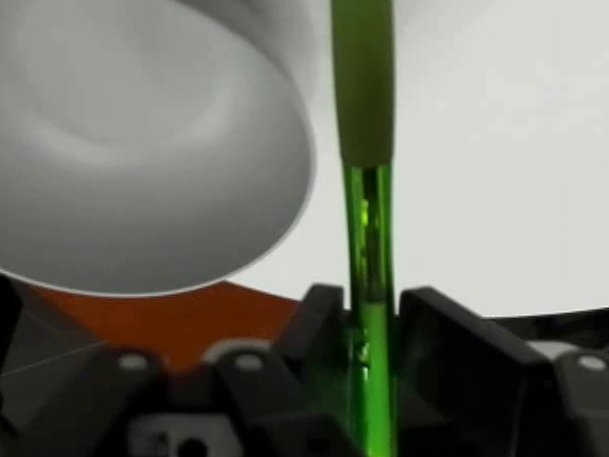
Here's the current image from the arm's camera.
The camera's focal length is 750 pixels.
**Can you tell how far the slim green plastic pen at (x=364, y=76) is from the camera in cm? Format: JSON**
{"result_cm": 14.2}

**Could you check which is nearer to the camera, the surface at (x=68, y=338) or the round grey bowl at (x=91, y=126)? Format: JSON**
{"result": "round grey bowl at (x=91, y=126)"}

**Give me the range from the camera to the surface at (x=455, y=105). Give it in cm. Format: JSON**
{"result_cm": 36.5}

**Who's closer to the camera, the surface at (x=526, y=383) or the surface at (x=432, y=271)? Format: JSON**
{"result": "surface at (x=526, y=383)"}

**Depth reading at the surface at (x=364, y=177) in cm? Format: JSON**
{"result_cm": 15.2}

